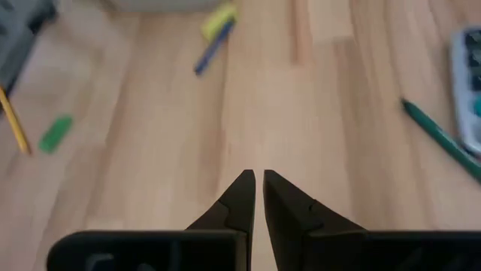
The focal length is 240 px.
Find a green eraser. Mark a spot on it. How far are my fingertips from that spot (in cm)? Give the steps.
Where the fingertips would meet: pixel (263, 179), depth ≈ 10.9 cm
Green eraser: pixel (55, 132), depth ≈ 29.7 cm
Forward = object depth - fingertip depth = 29.7 - 10.9 = 18.8 cm
Right of the fingertips ≈ -23.7 cm
Down from the fingertips ≈ -2.6 cm
Distance = sqrt(forward^2 + right^2 + down^2) = sqrt(18.8^2 + (-23.7)^2 + (-2.6)^2) = 30.4 cm
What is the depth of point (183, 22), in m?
0.325
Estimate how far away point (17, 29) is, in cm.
43.4
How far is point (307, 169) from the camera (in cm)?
20.8
